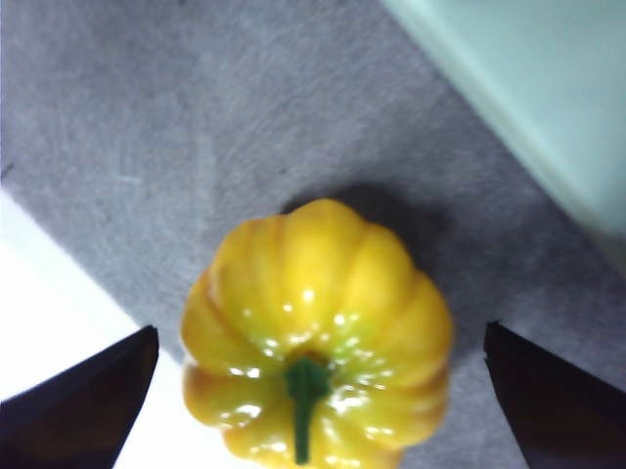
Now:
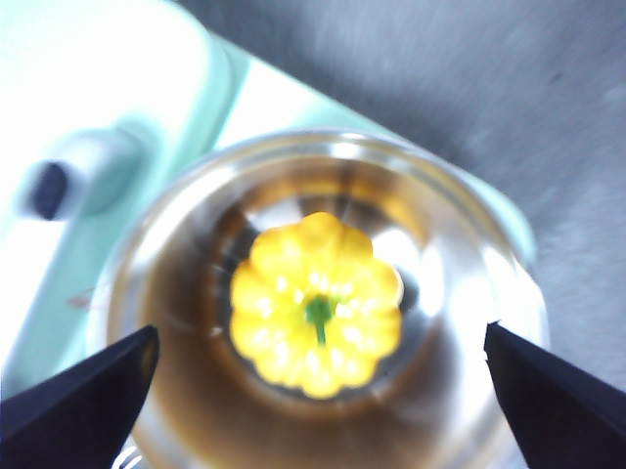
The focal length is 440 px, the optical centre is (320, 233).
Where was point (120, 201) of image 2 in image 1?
out of view
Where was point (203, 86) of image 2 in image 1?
out of view
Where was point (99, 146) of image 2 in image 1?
out of view
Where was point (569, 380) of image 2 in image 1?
on the gripper
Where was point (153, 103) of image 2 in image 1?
out of view
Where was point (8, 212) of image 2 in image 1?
out of view
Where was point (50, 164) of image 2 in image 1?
out of view
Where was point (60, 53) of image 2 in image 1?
out of view
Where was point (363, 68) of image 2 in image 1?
out of view
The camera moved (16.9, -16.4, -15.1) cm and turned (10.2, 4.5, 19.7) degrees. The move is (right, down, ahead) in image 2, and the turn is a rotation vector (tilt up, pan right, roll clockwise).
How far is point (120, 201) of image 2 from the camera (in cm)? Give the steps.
Same point in image 1: out of view, so can't triangulate
Depth: about 19.8 cm
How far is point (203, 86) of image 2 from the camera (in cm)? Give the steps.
Same point in image 1: out of view, so can't triangulate
Depth: about 19.7 cm
